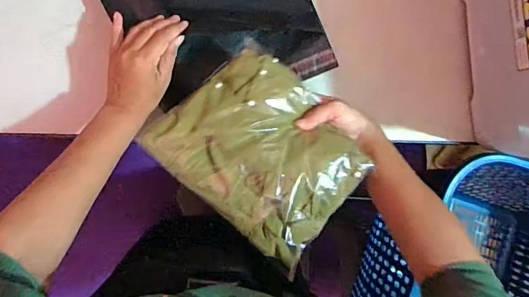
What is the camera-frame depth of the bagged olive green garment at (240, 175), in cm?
47.2
